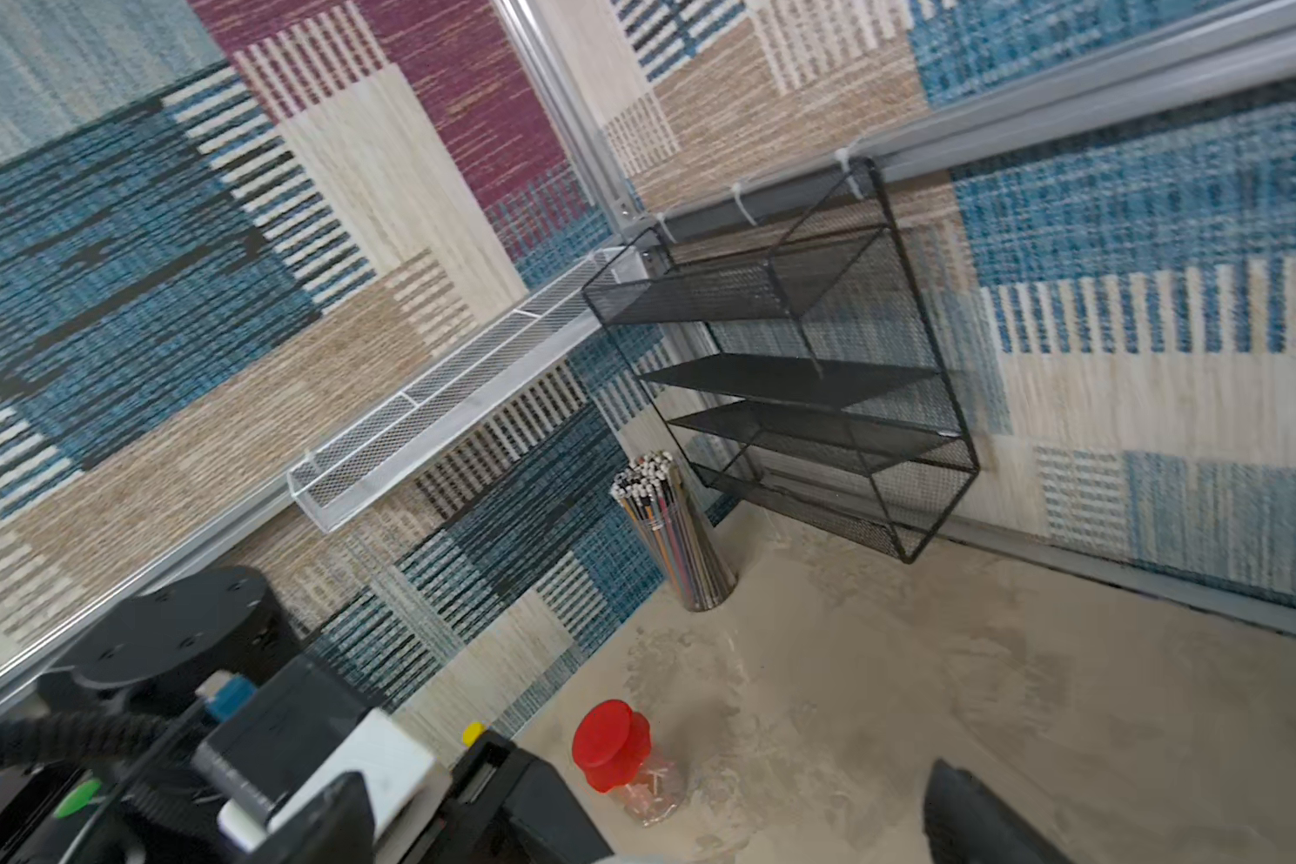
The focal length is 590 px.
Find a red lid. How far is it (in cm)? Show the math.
Location: (614, 735)
Edge pixels: (580, 724), (639, 767)
Span in the image = sqrt((639 - 580)^2 + (767 - 724)^2) = 73 px
Actual span: about 6.6 cm
Distance = focal length * actual span / span in the image = 590 * 6.6 / 73 = 53.3 cm
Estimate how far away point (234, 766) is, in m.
0.130
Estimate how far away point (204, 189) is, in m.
0.562
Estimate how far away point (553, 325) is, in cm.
71.7
